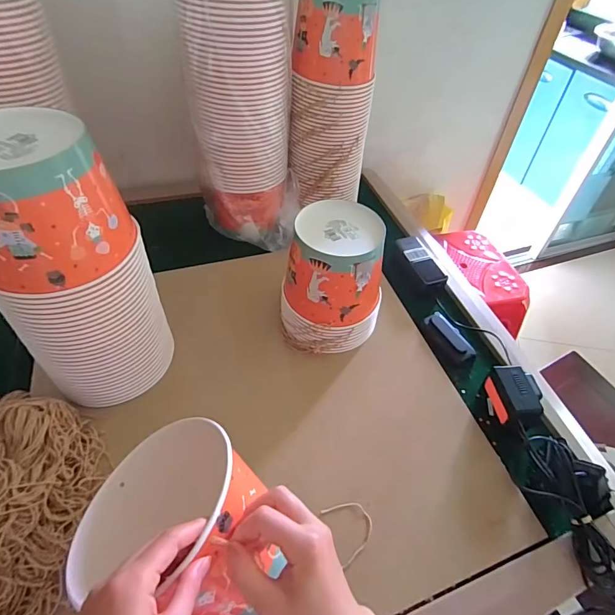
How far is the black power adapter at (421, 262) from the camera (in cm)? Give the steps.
Edges: (401, 238), (437, 287)
Physical span ≈ 12.3 cm
Apparent span = √((437 - 401)² + (287 - 238)²) = 61 px
Focal length ≈ 400 px
Distance = focal length · physical span / apparent span = 400 · 12.3 / 61 = 80.7 cm
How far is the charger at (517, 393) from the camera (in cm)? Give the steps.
Edges: (514, 366), (514, 423)
Physical span ≈ 8.5 cm
Apparent span = 423 - 366 = 57 px
Distance = focal length · physical span / apparent span = 400 · 8.5 / 57 = 59.6 cm
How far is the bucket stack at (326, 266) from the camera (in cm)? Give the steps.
Edges: (337, 200), (327, 353)
Physical span ≈ 24.1 cm
Apparent span = √((337 - 327)² + (353 - 200)²) = 153 px
Distance = focal length · physical span / apparent span = 400 · 24.1 / 153 = 63.0 cm
